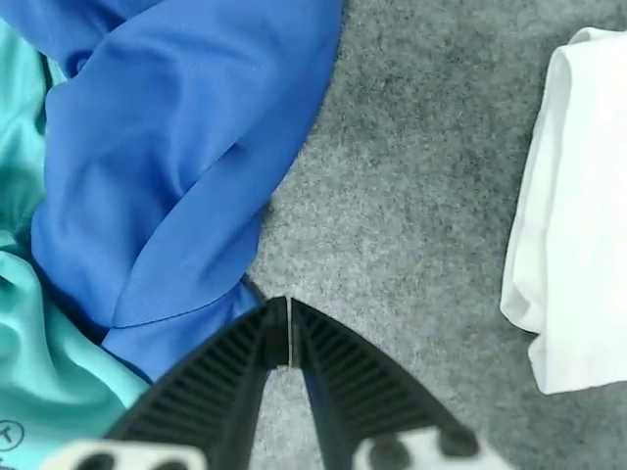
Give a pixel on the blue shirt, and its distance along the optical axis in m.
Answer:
(176, 147), 0.185 m

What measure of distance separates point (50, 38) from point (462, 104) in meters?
0.17

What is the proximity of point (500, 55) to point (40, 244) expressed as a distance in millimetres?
212

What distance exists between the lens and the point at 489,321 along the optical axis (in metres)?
0.21

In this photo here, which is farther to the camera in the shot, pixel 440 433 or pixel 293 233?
pixel 293 233

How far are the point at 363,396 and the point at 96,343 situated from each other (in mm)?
154

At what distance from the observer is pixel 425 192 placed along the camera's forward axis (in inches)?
8.11

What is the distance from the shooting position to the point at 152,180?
0.607ft

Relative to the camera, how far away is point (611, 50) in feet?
0.62

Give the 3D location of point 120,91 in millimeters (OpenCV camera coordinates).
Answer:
(-73, -55, 169)

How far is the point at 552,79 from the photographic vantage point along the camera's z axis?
0.633ft

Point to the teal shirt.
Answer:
[40,372]

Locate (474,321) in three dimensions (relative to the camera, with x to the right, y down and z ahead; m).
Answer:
(0.078, 0.041, 0.214)

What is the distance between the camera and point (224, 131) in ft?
0.58

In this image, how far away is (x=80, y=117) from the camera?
16.4cm

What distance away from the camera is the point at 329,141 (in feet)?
0.67

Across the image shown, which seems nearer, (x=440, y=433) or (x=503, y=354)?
(x=440, y=433)

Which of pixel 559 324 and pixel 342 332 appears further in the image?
pixel 559 324

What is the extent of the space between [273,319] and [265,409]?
0.12 m
